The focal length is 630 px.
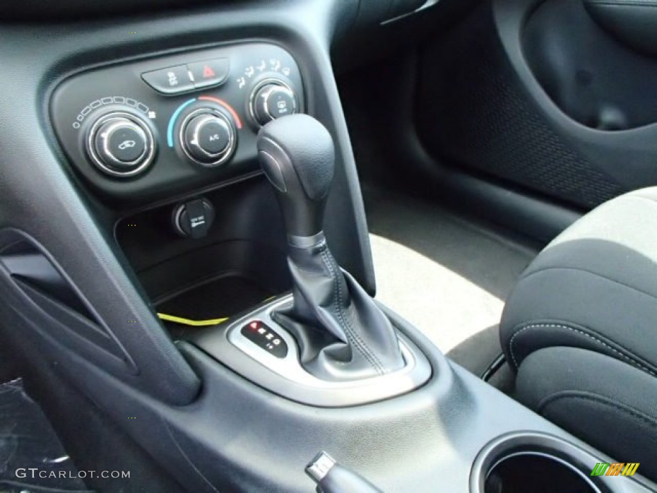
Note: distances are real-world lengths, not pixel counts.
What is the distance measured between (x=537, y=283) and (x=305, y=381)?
0.42 metres

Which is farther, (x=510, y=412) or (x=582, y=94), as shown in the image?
(x=582, y=94)

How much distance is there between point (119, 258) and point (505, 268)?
1.02 m

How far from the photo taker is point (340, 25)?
0.95 meters

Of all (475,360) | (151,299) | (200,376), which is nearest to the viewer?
(200,376)

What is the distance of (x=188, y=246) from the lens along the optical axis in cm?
84

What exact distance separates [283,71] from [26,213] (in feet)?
1.12

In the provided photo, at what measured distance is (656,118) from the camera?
1229 mm

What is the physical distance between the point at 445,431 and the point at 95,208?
42 cm

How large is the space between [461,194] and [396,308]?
0.48m

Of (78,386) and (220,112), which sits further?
(78,386)

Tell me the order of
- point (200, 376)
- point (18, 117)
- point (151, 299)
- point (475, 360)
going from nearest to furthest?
1. point (18, 117)
2. point (200, 376)
3. point (151, 299)
4. point (475, 360)

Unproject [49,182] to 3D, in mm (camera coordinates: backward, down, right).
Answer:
(-581, -58, -255)

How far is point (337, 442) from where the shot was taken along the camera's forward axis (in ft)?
1.97

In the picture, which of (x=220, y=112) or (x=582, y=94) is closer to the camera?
(x=220, y=112)

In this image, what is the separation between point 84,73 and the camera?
2.06ft

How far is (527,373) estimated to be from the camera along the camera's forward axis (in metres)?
0.82

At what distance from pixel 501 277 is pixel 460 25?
59 cm

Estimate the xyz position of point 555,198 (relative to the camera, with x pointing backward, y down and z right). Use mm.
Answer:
(-1441, -109, 515)

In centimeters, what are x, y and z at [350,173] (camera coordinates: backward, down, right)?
(-84, -10, 3)

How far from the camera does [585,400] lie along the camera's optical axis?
0.73 meters

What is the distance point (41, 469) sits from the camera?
0.91 metres

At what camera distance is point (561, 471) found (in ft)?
2.09
